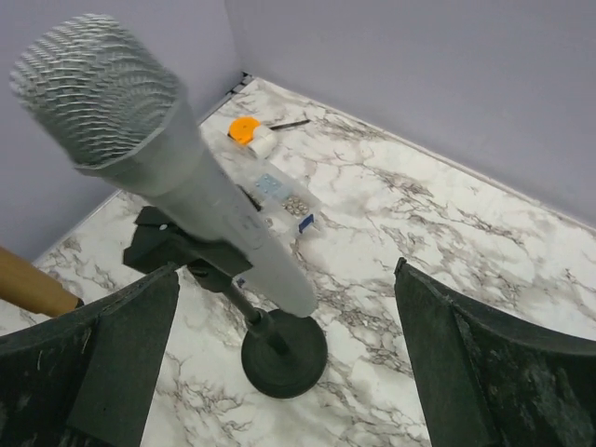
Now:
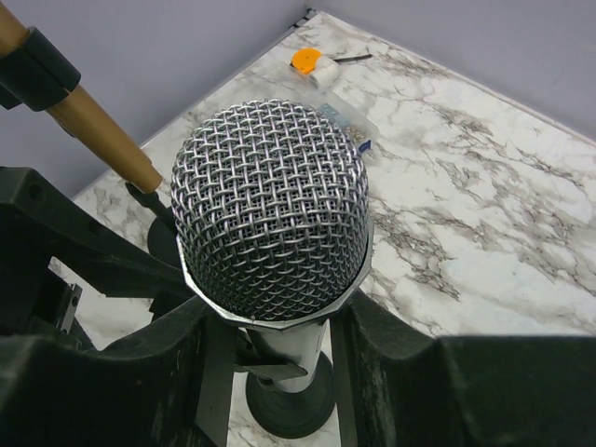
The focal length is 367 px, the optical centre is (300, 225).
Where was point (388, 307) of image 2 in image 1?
[346, 396]
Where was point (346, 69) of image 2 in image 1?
[285, 135]
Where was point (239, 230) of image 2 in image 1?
moved
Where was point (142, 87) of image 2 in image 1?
[69, 170]
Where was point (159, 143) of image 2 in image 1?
[91, 227]
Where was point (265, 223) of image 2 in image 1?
moved
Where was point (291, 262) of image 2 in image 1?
moved
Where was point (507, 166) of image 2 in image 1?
[450, 228]
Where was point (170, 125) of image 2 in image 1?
[104, 206]
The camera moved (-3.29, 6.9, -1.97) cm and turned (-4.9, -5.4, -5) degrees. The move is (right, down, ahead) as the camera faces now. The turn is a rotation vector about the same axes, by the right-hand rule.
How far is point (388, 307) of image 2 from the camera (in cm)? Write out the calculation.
Match in image 1: (346, 396)
Lens distortion: small
Without the rotation = (346, 396) rotated by (4.9, 5.4, 5) degrees = (366, 366)
Shift in y = 366 − 307 = 59 px
Pixels from centre = 366 − 225 = 141 px
Depth = (focal length × move down − pixels from centre × move ahead) / shift = (367 × 6.9 − 141 × (-1.97)) / 59 = (2532.3 − (-277.77)) / 59 = 2810.07 / 59 = 47.6 cm
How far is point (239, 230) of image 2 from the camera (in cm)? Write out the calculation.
Match in image 1: it moved, so can't triangulate
Depth by eye ≈ 7.4 cm
